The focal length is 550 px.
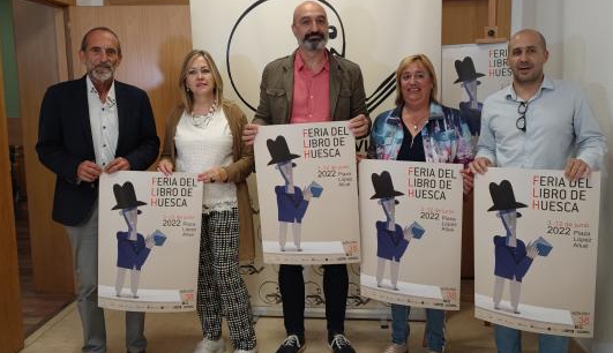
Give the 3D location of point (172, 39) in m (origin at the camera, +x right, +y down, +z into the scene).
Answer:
(-0.84, -0.86, 3.42)

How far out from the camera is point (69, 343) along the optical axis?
3061 millimetres

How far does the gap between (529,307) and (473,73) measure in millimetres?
1403

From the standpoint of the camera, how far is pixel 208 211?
2.56 m

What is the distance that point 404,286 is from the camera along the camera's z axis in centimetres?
246

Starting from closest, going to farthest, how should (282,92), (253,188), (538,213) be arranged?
(538,213) < (282,92) < (253,188)

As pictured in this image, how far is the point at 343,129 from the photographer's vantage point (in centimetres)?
244

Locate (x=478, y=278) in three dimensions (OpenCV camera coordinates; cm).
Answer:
(73, 43, 235)

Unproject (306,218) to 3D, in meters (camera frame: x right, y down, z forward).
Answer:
(0.00, 0.19, 2.53)

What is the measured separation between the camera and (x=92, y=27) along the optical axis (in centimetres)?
342

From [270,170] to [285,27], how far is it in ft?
3.32

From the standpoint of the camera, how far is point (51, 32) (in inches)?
136

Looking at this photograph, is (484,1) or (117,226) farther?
(484,1)

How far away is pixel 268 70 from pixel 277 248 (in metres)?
0.86

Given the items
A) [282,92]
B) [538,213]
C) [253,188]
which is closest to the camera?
[538,213]

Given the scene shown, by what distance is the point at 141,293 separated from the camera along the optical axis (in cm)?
251

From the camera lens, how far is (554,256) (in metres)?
2.18

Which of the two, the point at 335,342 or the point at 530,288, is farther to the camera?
the point at 335,342

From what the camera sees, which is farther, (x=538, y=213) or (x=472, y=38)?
(x=472, y=38)

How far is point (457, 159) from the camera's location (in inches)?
95.2

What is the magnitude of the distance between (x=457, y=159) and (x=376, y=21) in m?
1.05

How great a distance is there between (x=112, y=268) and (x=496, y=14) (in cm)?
287

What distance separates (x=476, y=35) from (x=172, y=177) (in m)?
2.45
